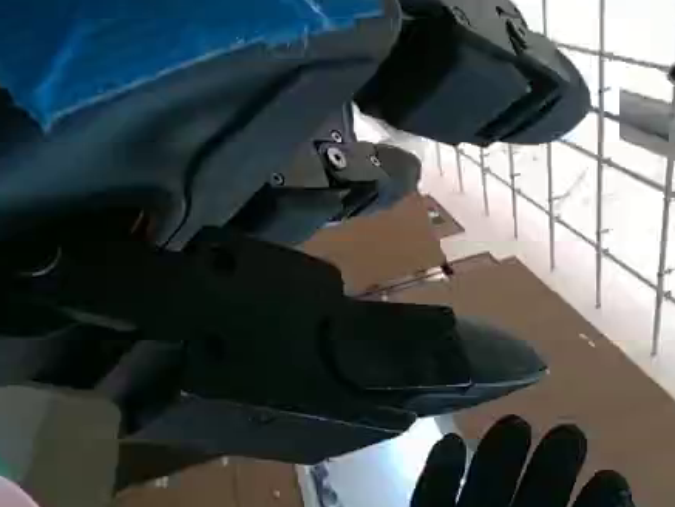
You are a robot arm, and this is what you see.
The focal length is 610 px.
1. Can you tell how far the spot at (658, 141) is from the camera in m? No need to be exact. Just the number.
3.0
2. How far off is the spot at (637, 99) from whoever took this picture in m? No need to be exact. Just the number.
3.1
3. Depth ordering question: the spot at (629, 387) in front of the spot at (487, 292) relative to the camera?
Yes
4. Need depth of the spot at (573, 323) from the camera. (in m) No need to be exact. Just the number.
3.1
